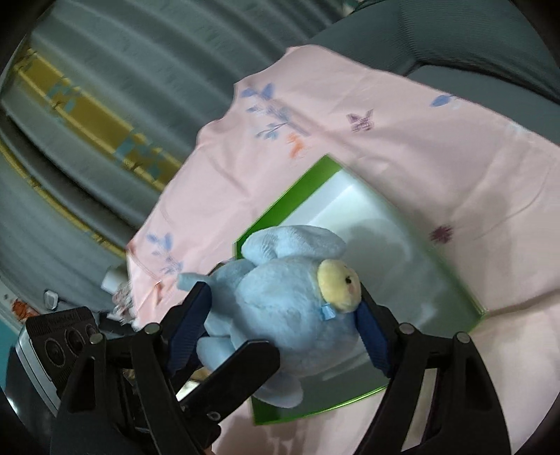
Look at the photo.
Question: What's the camera depth reading for the point at 274,88? No need to be exact. Spell it out.
Answer: eighteen inches

Question: Is the point at 212,318 nearer the camera than the point at 244,109, or is it the reverse?
Answer: the point at 212,318

Question: Compared with the point at 243,48, is the point at 331,238 closer to the camera?
Answer: yes

Question: How far is it from the point at 374,163 over to the point at 331,238? No need to be exact. Spell it out.
Answer: nine inches

